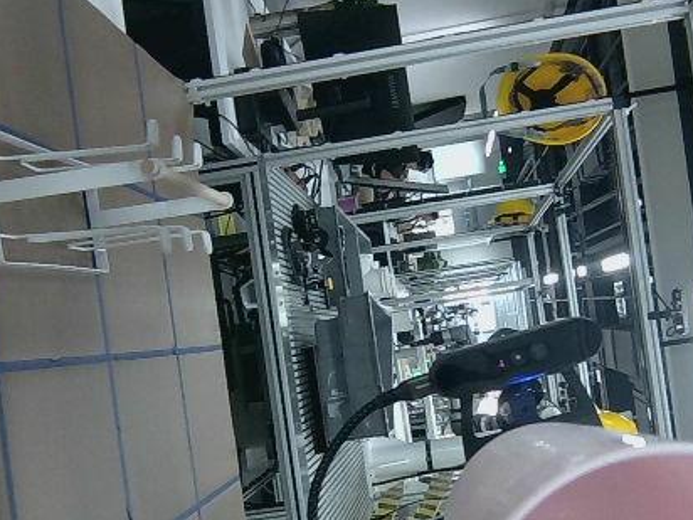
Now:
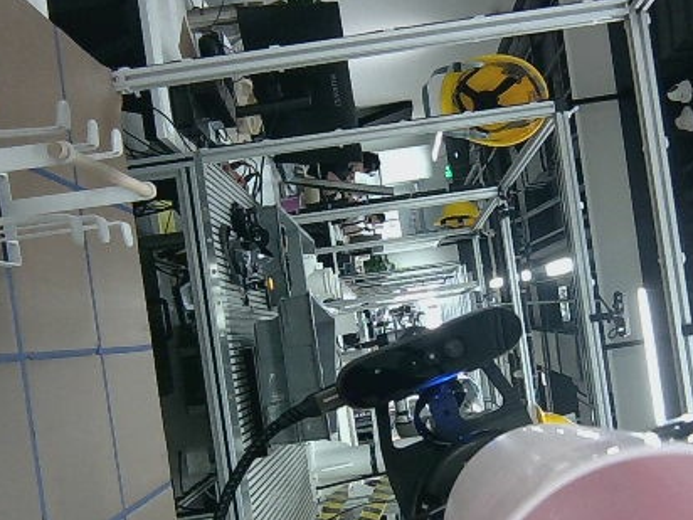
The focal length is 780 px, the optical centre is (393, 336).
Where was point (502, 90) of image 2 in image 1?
[559, 88]
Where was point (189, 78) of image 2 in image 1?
[256, 87]
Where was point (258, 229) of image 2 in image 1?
[318, 231]
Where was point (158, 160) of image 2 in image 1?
[224, 165]
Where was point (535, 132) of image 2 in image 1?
[592, 129]
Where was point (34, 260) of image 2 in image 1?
[119, 266]
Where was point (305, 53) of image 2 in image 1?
[366, 60]
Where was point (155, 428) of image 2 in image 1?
[225, 424]
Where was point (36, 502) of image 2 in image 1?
[122, 494]
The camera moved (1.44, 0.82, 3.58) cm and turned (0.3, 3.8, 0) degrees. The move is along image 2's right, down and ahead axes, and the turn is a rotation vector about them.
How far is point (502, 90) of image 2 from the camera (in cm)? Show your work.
Match in image 1: (559, 88)
Lens distortion: small
Without the rotation = (559, 88) rotated by (-0.3, -3.8, 0) degrees = (505, 95)
Parallax in y = 95 − 90 = 5 px, too small to triangulate
Estimated depth ≈ 205.1 cm
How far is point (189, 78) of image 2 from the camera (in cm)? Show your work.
Match in image 1: (256, 87)
Lens distortion: small
Without the rotation = (256, 87) rotated by (-0.3, -3.8, 0) degrees = (202, 88)
Parallax in x = 202 − 189 = 13 px
Pixels from centre = 202 − 393 = -191 px
Depth = (focal length × move right − pixels from centre × move ahead) / parallax = (780 × 1.44 − (-191) × 3.58) / 13 = (1123.2 − (-683.78)) / 13 = 1806.98 / 13 = 139.0 cm
